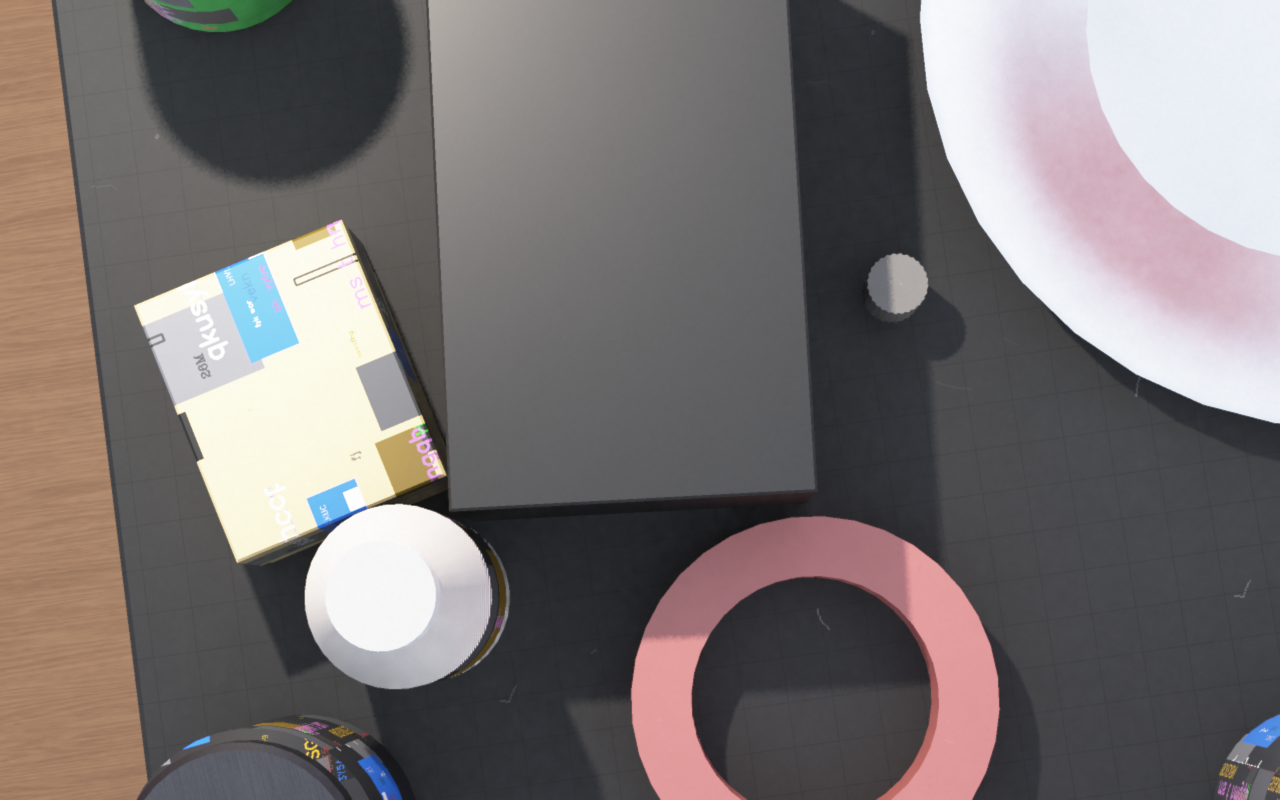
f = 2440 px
Could you tell me the width of the cap?
The breadth of the cap is about 1.8 centimetres.
depth of the cap
Measured from the camera, the cap is 75.9 centimetres away.
depth of the box at [295, 393]
From where the picture was taken, the box at [295, 393] is about 73.5 centimetres away.
